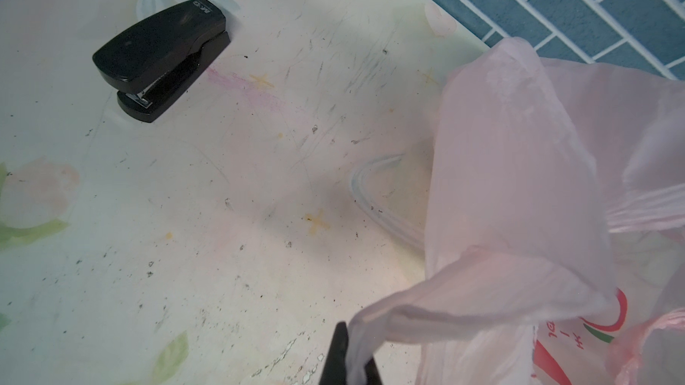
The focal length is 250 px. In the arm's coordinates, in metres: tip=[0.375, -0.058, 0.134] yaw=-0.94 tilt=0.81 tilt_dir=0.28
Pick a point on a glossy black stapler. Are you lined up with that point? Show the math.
Glossy black stapler: pixel (162, 58)
Where the gripper would land if lowered straight down: (344, 333)
Gap right in the picture ≈ -0.106 m
Gap up in the picture ≈ 0.155 m
Picture right, in the arm's axes = (cos(yaw), sin(yaw)) = (cos(-0.94), sin(-0.94)) = (0.590, -0.808)
Picture up, in the arm's axes = (-sin(yaw), cos(yaw)) = (0.808, 0.590)
Move = gap right · picture right + gap up · picture up = -0.106 · (0.590, -0.808) + 0.155 · (0.808, 0.590) = (0.063, 0.177) m
New position = tip + move = (0.375, -0.058) + (0.063, 0.177) = (0.438, 0.119) m
Length of the move = √(0.063² + 0.177²) = 0.188 m
Lined up (within 0.02 m)? 0.188 ≥ 0.02, so no
